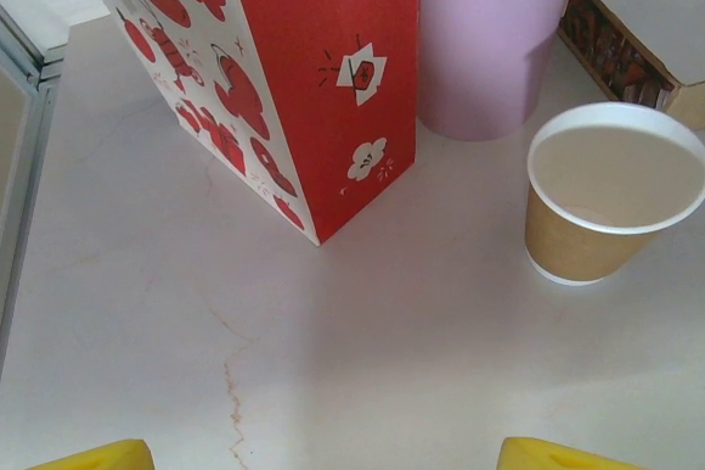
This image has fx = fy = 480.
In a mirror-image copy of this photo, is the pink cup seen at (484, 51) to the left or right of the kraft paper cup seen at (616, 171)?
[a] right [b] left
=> a
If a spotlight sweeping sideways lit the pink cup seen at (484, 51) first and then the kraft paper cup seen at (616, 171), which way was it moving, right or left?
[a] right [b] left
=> a
